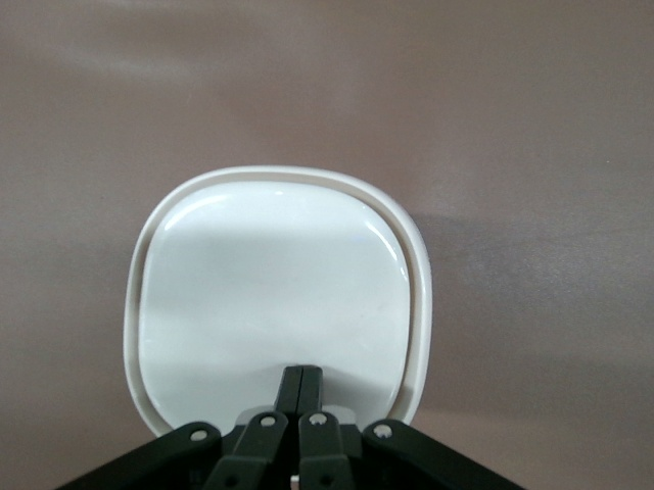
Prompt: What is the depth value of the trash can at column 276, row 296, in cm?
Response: Around 16.6 centimeters.

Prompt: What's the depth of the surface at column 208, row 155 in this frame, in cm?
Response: Around 31.1 centimeters.

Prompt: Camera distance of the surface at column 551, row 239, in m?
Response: Around 0.275 meters.

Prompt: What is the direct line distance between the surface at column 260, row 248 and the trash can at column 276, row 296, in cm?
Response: Around 2.1 centimeters.

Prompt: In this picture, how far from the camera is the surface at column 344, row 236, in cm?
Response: Around 16.1 centimeters.

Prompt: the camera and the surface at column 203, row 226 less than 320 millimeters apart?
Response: Yes.

